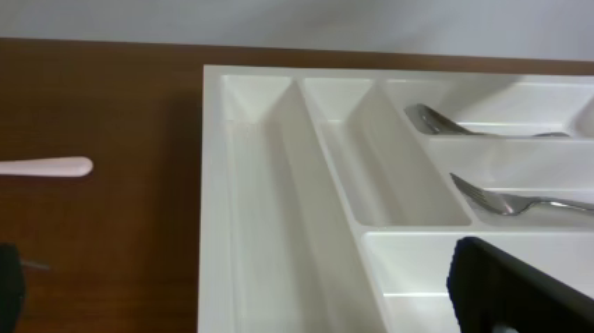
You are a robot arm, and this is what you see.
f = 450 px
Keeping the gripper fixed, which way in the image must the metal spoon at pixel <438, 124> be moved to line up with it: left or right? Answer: Left
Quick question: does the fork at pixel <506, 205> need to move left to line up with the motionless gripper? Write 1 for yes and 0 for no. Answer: 1
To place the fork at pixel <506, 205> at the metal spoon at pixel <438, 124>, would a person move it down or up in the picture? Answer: Up
